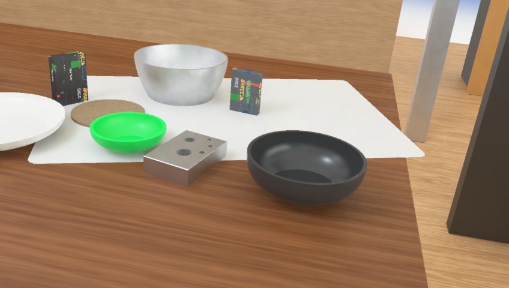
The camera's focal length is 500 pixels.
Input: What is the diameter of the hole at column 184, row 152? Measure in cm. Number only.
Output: 1.8
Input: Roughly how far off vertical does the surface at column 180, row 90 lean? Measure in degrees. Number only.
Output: 19
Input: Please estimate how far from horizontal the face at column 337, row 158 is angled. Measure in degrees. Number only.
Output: 64
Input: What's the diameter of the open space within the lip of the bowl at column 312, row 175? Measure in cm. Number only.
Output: 12.4
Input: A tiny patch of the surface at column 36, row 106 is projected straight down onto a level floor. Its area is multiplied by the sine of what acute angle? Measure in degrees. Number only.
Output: 59
